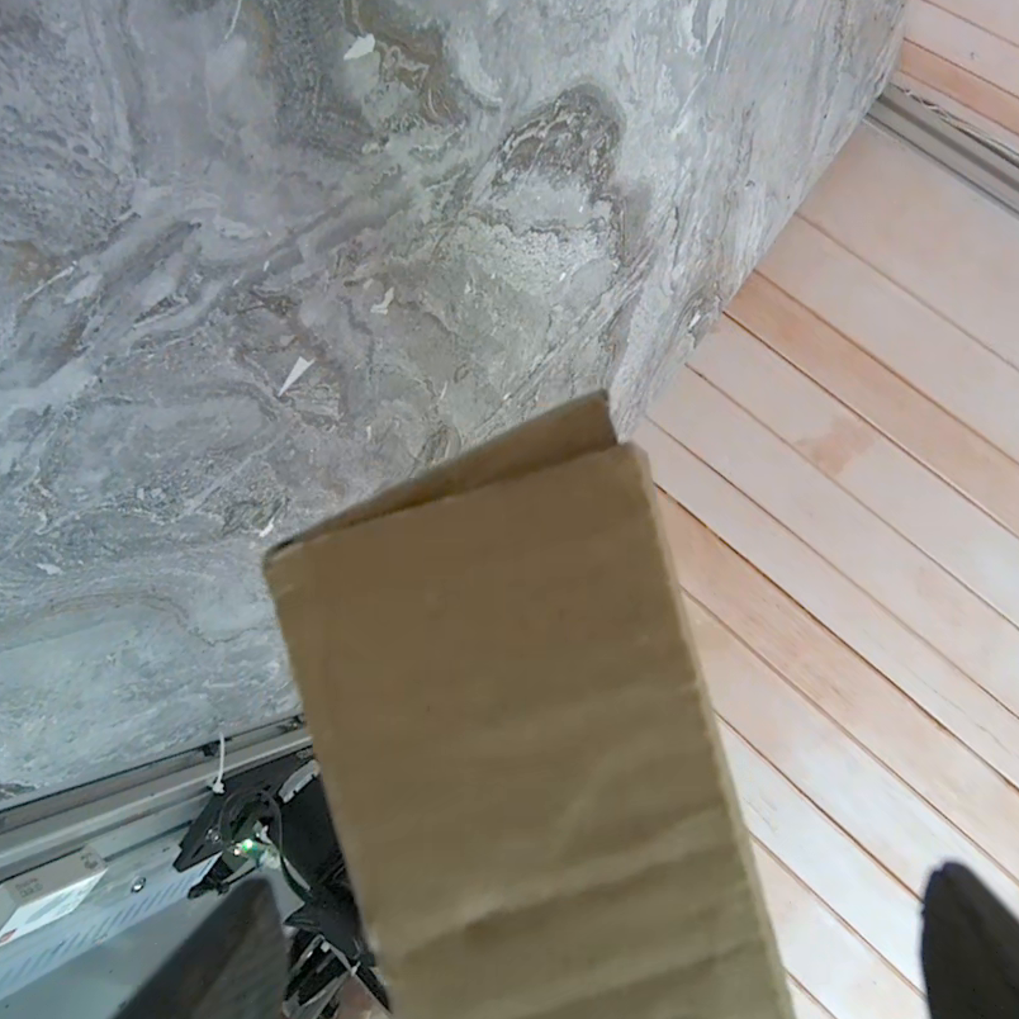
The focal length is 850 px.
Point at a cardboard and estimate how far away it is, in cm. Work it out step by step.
Position in the image: (479, 605)
Edge pixels: (352, 877), (728, 776)
Apparent size = √((728 - 352)² + (877 - 776)²) = 389 px
Actual size ≈ 5.0 cm
Distance from the camera = focal length × actual size / apparent size = 850 × 5.0 / 389 = 10.9 cm
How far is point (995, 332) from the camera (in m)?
0.872
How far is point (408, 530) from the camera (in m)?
0.111
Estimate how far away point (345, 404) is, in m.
0.405
